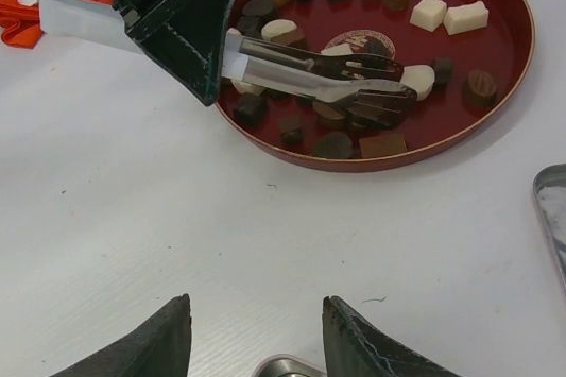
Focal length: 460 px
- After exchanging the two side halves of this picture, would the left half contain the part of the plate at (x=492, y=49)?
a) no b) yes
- b)
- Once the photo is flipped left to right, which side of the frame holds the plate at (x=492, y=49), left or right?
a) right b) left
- b)
